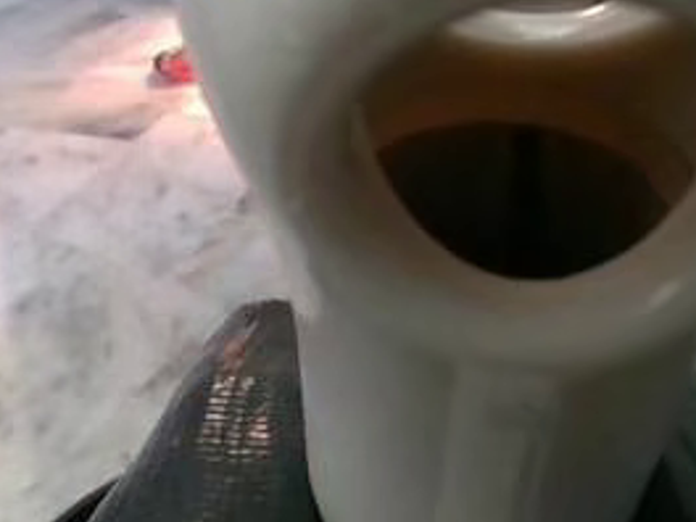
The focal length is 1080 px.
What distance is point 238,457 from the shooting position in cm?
6.8

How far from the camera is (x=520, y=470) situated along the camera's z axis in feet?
0.19

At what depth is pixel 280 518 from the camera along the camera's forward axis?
65 millimetres

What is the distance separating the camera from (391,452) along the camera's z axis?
0.193ft
